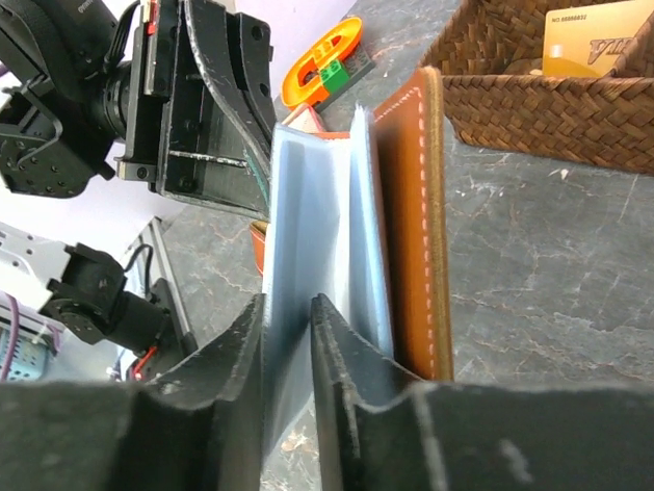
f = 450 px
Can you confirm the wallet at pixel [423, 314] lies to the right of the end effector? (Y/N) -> Y
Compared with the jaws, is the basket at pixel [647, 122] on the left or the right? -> Right for the basket at pixel [647, 122].
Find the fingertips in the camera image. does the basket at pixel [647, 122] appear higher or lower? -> In the camera image, the basket at pixel [647, 122] appears higher than the fingertips.
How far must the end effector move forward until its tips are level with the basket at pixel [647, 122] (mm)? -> That'd be 113 mm.
